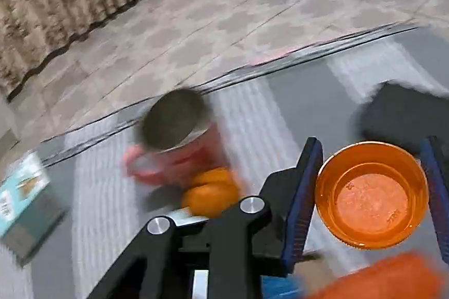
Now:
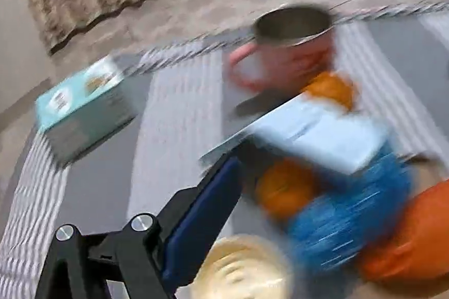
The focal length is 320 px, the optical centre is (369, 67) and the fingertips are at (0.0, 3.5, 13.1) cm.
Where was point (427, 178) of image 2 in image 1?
[319, 278]
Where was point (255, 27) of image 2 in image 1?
[143, 126]
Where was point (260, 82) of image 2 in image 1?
[156, 178]
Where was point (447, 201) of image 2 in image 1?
out of view
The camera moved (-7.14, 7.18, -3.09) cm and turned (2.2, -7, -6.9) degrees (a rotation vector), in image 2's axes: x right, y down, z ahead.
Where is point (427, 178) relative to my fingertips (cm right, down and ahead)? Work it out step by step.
Match in image 1: (319, 278)
Lens distortion: too large to triangulate
Depth ≈ 22.2 cm
Right of the camera ≈ 4.2 cm
Down from the camera ≈ 8.2 cm
Offset = (right, down, depth) - fingertips = (4.2, 8.2, 22.2) - (0.0, 3.5, 13.1) = (4.2, 4.7, 9.1) cm
Is that point where the fingertips would close? no
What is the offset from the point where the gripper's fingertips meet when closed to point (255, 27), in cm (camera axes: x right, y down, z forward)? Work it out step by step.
Match in image 1: (143, 126)
Lens distortion: too large to triangulate
Depth ≈ 27.6 cm
Right of the camera ≈ -10.4 cm
Down from the camera ≈ -3.7 cm
Offset = (right, down, depth) - fingertips = (-10.4, -3.7, 27.6) - (0.0, 3.5, 13.1) = (-10.4, -7.2, 14.5) cm
Is that point where the fingertips would close? no
